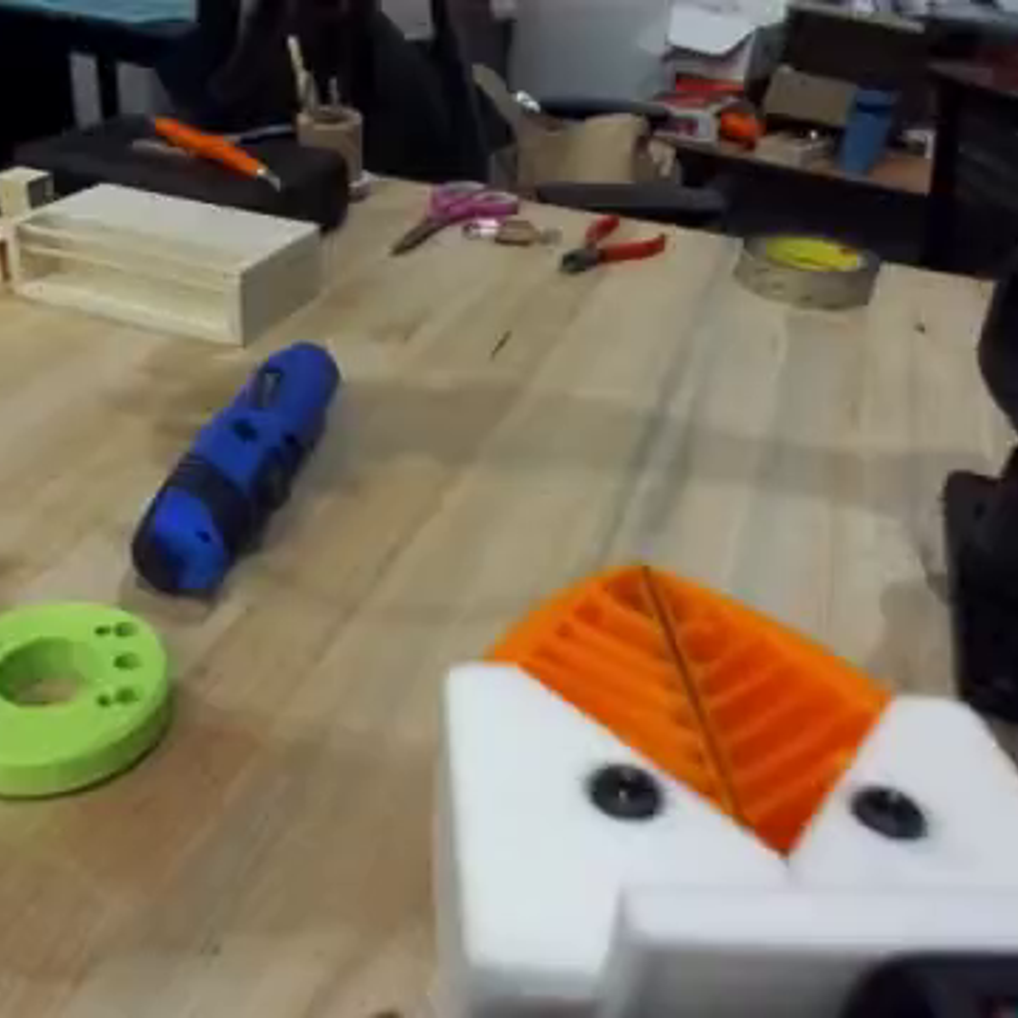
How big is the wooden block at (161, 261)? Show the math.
True span: about 21.5 cm
Edge pixels: (8, 231), (316, 293)
Apparent span = sqrt((316 - 8)^2 + (293 - 231)^2) = 314 px
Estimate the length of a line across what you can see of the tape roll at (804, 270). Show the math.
True span: about 10.1 cm
Edge pixels: (739, 262), (874, 281)
Apparent span = sqrt((874 - 739)^2 + (281 - 262)^2) = 136 px
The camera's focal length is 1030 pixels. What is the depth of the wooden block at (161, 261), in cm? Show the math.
Distance = focal length * true span / apparent span = 1030 * 21.5 / 314 = 70.5 cm
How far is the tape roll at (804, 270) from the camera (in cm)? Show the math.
Distance = focal length * true span / apparent span = 1030 * 10.1 / 136 = 76.5 cm
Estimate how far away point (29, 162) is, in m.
0.80
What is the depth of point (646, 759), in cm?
12.2
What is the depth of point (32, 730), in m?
0.35
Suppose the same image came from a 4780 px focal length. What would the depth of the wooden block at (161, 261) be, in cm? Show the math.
Distance = focal length * true span / apparent span = 4780 * 21.5 / 314 = 327.3 cm
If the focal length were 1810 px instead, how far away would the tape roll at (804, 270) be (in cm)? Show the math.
Distance = focal length * true span / apparent span = 1810 * 10.1 / 136 = 134.4 cm
